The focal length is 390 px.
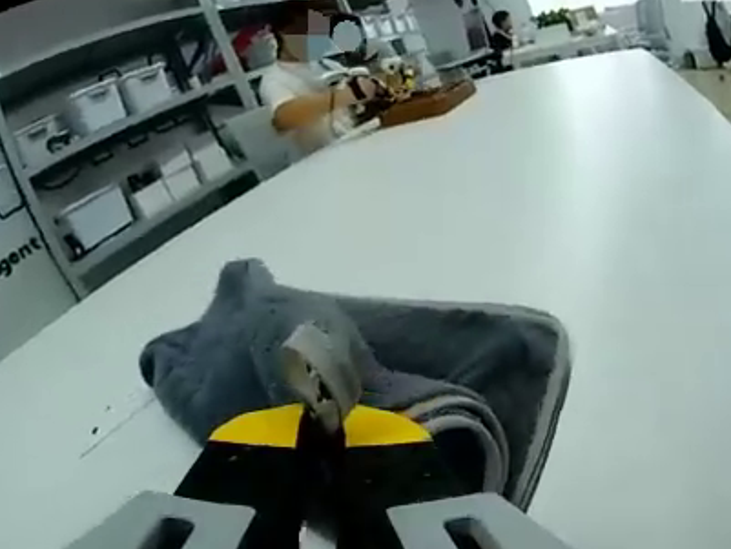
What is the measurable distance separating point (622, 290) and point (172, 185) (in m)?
2.450

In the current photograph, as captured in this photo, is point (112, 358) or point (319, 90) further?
point (319, 90)

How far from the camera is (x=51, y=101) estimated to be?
1681 millimetres

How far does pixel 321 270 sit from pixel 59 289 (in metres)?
2.349

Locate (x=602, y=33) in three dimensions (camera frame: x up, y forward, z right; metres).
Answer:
(1.836, 2.239, 2.026)

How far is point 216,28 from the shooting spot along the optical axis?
1.998 m

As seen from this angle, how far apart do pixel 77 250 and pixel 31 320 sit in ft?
1.973

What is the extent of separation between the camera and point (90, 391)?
372mm

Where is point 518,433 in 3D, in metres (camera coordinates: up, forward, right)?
(-0.083, 0.178, 0.081)

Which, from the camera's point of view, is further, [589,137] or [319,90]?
[319,90]

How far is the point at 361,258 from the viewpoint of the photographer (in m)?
0.450

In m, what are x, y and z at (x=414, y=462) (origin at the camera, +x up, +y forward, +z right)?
(-0.043, 0.081, 0.012)

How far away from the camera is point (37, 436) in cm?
30.2

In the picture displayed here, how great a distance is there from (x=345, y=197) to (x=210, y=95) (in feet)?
8.479

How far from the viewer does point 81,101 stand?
1.401m

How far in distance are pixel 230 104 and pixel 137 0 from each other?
4.047ft

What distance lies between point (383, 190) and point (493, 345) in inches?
17.78

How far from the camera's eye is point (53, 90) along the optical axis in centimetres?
167.2

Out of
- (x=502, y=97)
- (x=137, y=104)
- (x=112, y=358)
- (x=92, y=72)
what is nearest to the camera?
(x=112, y=358)

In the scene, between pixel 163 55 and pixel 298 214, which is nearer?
pixel 298 214

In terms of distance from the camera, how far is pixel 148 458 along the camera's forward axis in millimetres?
253

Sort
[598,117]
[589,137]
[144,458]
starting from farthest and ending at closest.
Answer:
[598,117] > [589,137] > [144,458]

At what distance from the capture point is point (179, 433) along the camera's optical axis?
10.81 inches
